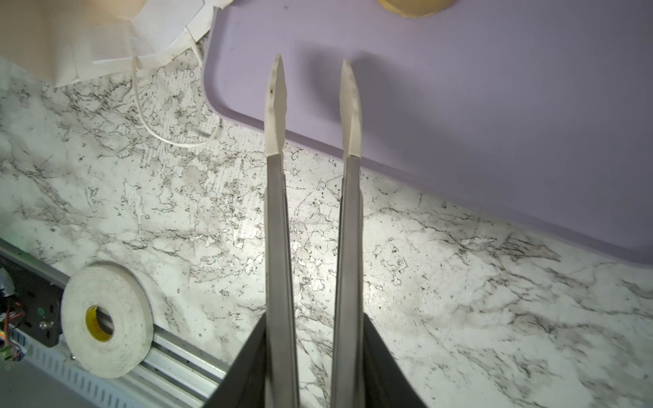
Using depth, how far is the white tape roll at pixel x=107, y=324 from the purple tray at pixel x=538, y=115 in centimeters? 46.3 centimeters.
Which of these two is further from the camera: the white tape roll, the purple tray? The white tape roll.
